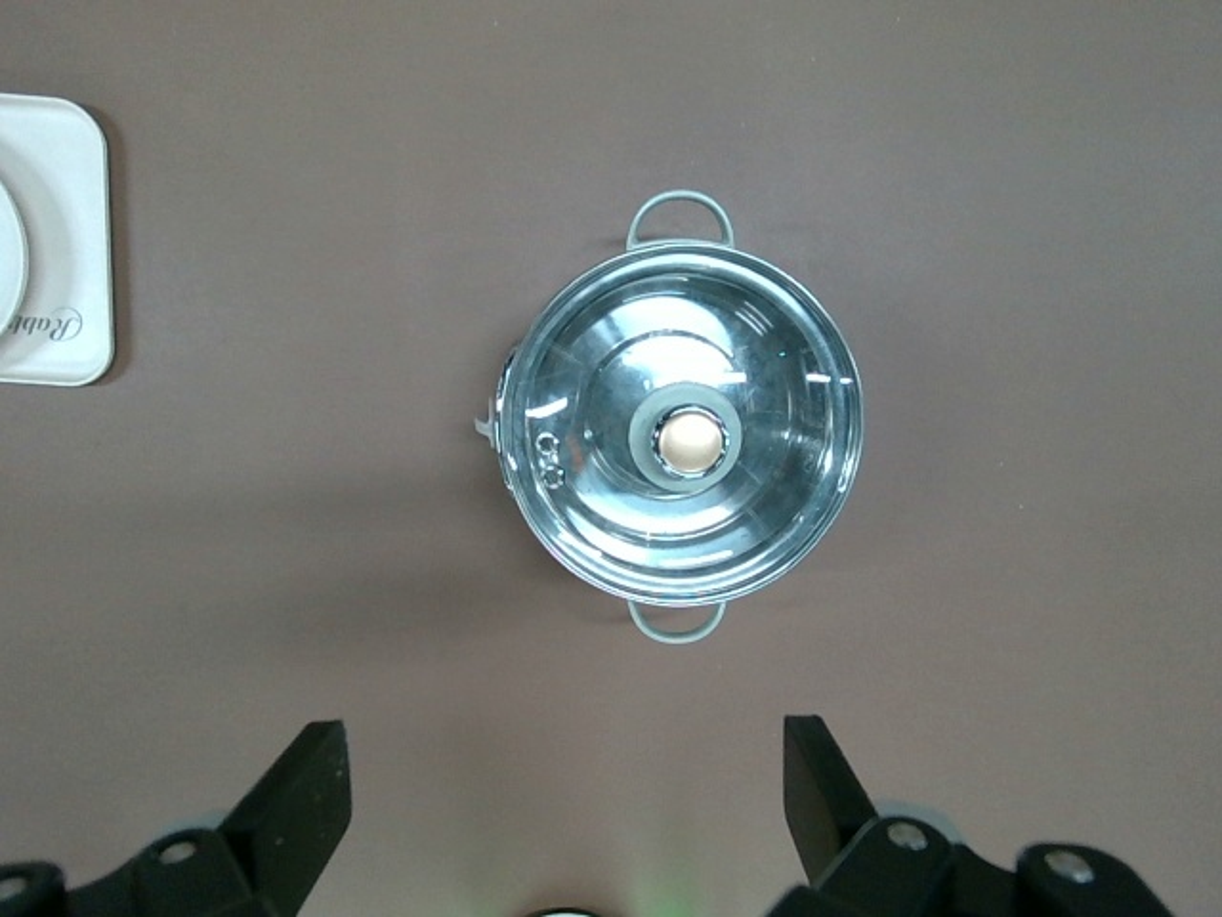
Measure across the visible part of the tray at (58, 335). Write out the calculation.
Physical size ≈ 21.9 cm
Edge pixels: (57, 100), (57, 384)
Size in the image = 384 − 100 = 284 px
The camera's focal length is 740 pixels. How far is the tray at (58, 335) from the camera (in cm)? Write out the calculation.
Depth = focal length × physical size / size in the image = 740 × 21.9 / 284 = 57.1 cm
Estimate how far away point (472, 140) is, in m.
0.580
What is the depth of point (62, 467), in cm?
61.2
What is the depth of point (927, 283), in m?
0.604
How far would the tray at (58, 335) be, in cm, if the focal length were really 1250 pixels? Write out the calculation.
Depth = focal length × physical size / size in the image = 1250 × 21.9 / 284 = 96.4 cm
